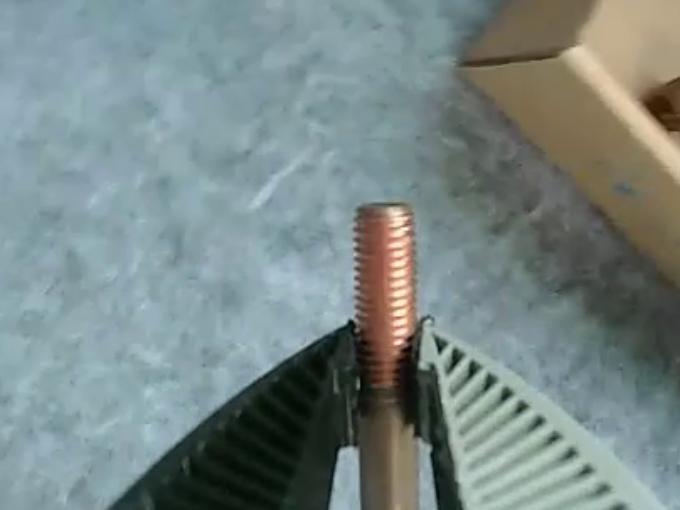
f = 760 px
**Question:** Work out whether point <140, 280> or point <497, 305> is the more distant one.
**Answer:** point <497, 305>

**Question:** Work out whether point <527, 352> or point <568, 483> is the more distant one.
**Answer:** point <527, 352>

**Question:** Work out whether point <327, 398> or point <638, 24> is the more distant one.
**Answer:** point <638, 24>

